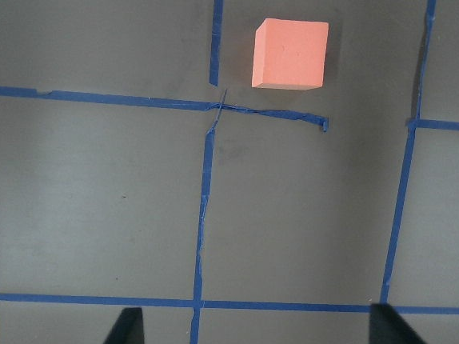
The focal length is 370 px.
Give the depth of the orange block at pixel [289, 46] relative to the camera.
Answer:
The range from the camera to the orange block at pixel [289, 46] is 354 mm.
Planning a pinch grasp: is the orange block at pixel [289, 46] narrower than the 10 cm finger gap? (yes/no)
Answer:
yes
